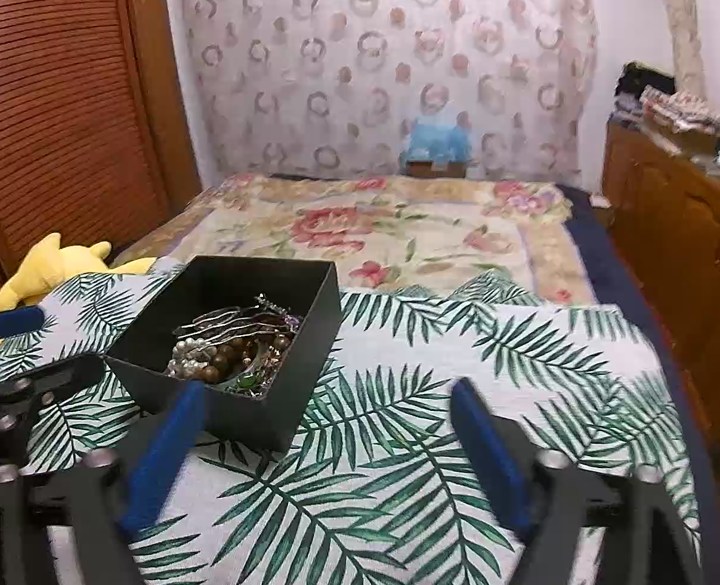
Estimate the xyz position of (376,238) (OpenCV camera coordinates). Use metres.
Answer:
(0.046, -0.153, 1.033)

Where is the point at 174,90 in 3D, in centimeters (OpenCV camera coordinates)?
(-111.5, -125.4, 180.1)

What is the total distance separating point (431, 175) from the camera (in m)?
1.736

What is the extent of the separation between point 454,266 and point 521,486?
2.764ft

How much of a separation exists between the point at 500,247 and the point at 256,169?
1732 millimetres

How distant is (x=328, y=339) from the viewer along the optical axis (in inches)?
10.53

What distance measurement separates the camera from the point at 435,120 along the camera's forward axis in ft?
5.970

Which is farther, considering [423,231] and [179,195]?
[179,195]

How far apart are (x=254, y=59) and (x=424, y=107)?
101.0 centimetres

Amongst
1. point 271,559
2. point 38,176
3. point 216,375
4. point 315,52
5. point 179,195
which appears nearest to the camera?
point 271,559

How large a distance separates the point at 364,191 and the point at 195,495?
1233 mm

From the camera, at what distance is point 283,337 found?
0.260 metres

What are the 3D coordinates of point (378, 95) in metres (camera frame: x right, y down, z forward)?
(0.119, -1.063, 1.790)

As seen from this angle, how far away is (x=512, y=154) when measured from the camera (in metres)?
1.786

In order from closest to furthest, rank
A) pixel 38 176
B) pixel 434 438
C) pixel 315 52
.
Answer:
pixel 434 438 → pixel 38 176 → pixel 315 52

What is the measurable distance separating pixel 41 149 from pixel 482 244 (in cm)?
128.2

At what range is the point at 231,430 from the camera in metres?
0.202

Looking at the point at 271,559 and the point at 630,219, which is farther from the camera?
the point at 630,219

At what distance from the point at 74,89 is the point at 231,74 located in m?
1.271

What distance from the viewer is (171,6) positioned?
1.544 m

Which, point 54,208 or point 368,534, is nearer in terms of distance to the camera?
point 368,534

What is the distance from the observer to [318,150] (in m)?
2.030

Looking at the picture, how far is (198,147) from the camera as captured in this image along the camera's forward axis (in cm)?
213.8
